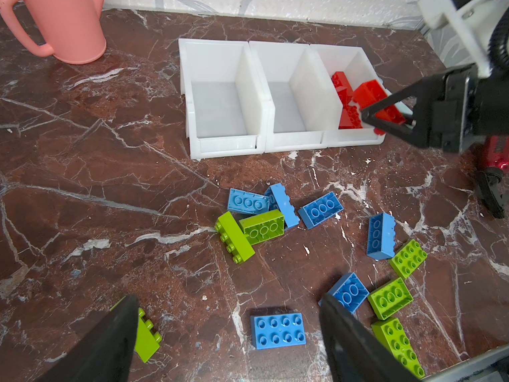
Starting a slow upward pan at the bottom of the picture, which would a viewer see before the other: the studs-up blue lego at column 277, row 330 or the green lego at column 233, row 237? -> the studs-up blue lego
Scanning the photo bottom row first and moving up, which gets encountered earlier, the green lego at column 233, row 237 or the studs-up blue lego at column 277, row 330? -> the studs-up blue lego
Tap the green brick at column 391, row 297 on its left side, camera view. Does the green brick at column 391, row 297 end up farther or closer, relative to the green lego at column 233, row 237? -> farther
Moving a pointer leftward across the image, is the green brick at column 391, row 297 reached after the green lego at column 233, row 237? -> no
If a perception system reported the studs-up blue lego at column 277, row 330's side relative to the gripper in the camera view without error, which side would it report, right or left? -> right
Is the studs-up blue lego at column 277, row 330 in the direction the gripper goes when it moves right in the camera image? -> yes
